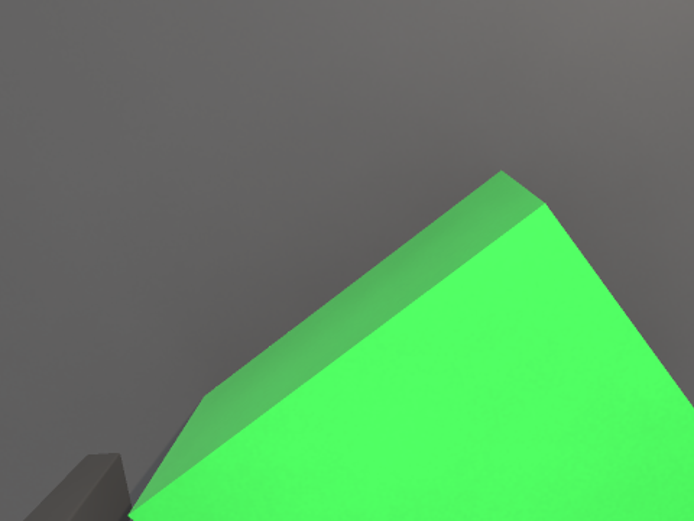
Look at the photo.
[request] Shift needed to aim at the surface at x=48, y=102, excluding any forward motion?
[reply] Needs 67 millimetres left and 56 millimetres up to point at the surface at x=48, y=102.
[request] What would it take, sideways and vertically, for the arm to point at the block seen at x=456, y=397?
[reply] Needs 1 millimetre right and 19 millimetres up to point at the block seen at x=456, y=397.
[request] How far is it, along the gripper's heading, from the fingertips to the surface at x=48, y=102?
[reply] Approx. 25 millimetres.
[request] which way in the cam pic up or down so the jaws face the surface at x=628, y=238
[reply] Go up to aim at the surface at x=628, y=238.
[request] Is the gripper going to be short of the surface at x=628, y=238 even after moving 50 millimetres in the direction it points?
[reply] no
[request] How far forward is the surface at x=477, y=71, measured from the fingertips along where the gripper points?
[reply] 26 millimetres along the approach axis.
[request] Find the gripper displacement, left-right and up-down in the camera view, that aligns it with the surface at x=477, y=71.
[reply] Adjust 7 millimetres right and 61 millimetres up.
